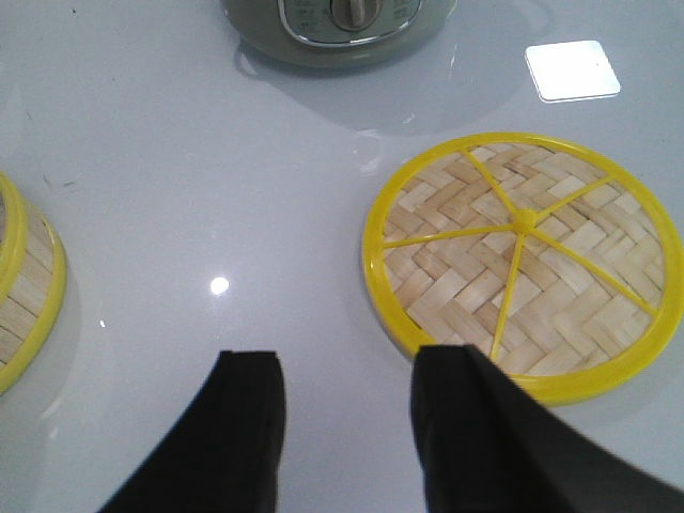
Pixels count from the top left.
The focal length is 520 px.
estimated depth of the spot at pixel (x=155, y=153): 0.480 m.
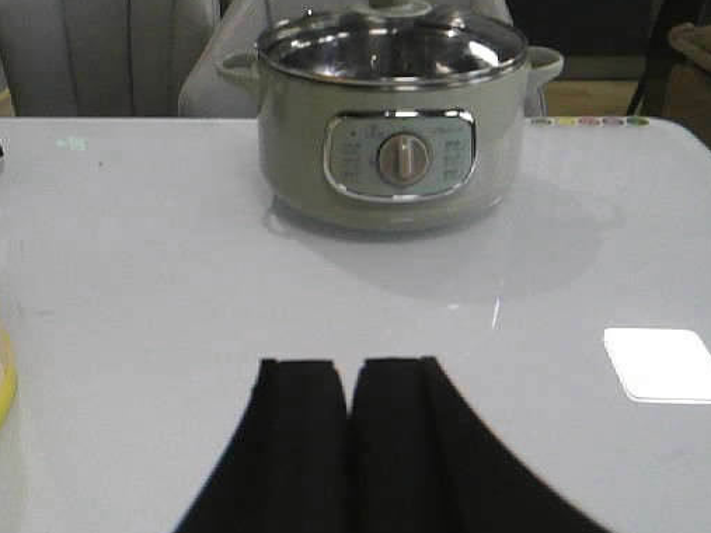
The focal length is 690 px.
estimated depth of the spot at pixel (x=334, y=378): 0.113 m.
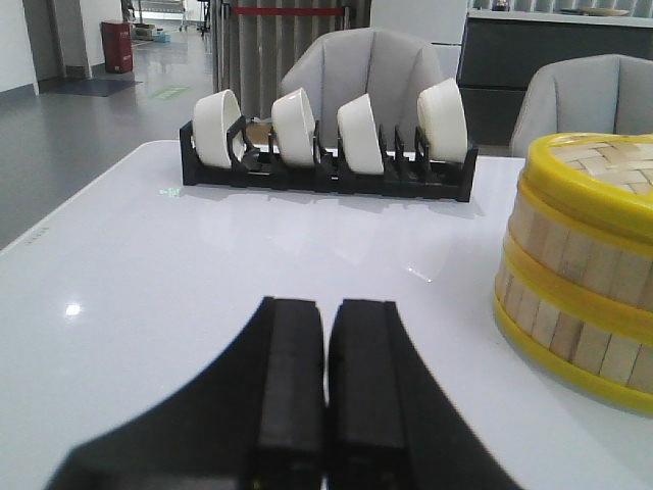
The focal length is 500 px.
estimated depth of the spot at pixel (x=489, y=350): 0.404 m.
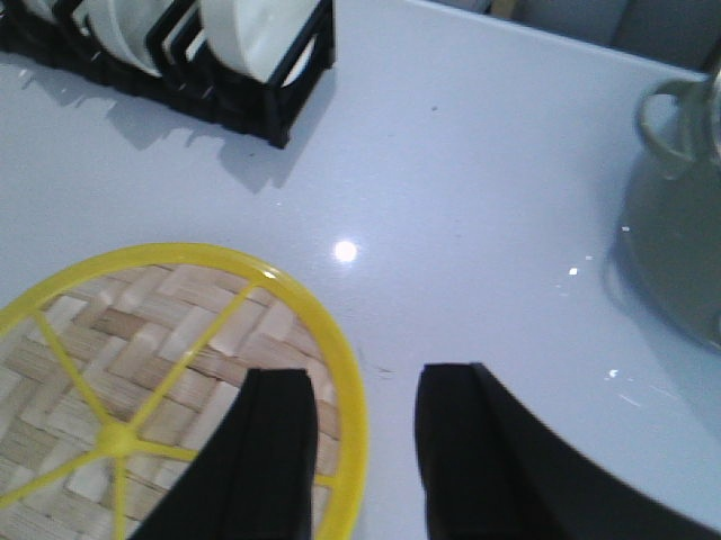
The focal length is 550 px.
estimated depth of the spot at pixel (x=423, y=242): 0.466 m.
